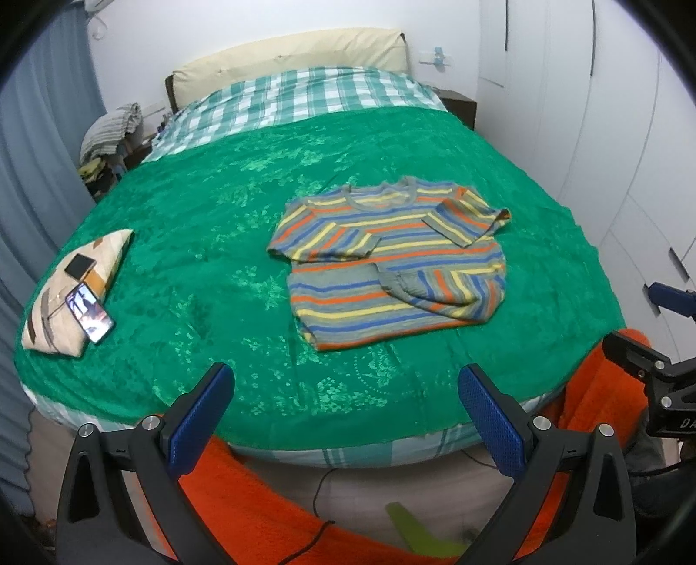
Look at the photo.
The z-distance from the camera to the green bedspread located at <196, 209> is 59.7 cm.
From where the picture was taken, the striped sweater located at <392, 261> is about 43.7 cm away.
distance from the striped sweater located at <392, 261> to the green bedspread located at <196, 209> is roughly 51.1 cm
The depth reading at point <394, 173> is 61.6 cm.
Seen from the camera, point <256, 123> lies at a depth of 108.2 cm.
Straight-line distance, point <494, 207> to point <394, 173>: 25.6 cm.
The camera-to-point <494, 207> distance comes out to 50.7 cm.
